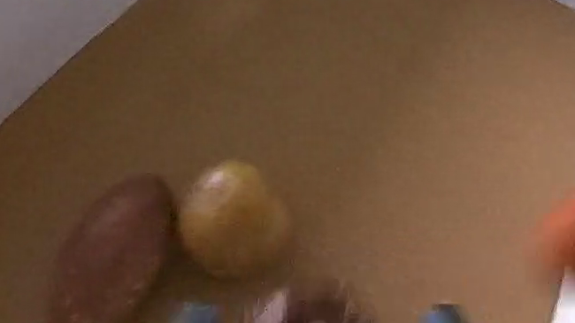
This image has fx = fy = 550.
Which direction word would guide someone correctly about where the yellow-green round fruit at x=233, y=219 is relative to the long brown fruit at x=112, y=268, right or left?
right
Turn this photo 90° to the right: does the long brown fruit at x=112, y=268 end up below or above the yellow-green round fruit at x=233, y=219?
above
